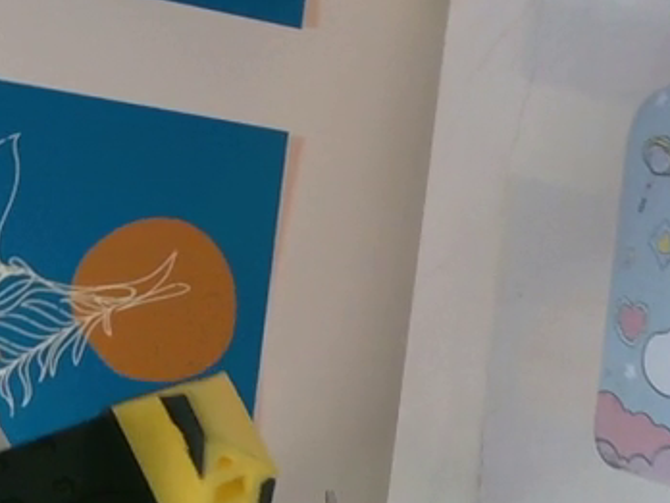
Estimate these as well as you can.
<question>Do you think the surface at (520, 132) or the surface at (228, 209) is closer to the camera?</question>
<answer>The surface at (520, 132)</answer>
<question>Do you think the surface at (181, 236) or the surface at (486, 438) is closer to the camera?</question>
<answer>The surface at (486, 438)</answer>
<question>Do you think the surface at (592, 18) or the surface at (52, 494) is closer to the camera?</question>
<answer>The surface at (52, 494)</answer>
<question>Where along the depth axis is the surface at (518, 205), counting from the camera in cm?</question>
<answer>52.6 cm</answer>
<question>How much is the distance from the surface at (518, 205) to the surface at (520, 132) in cm?</question>
<answer>5.5 cm</answer>
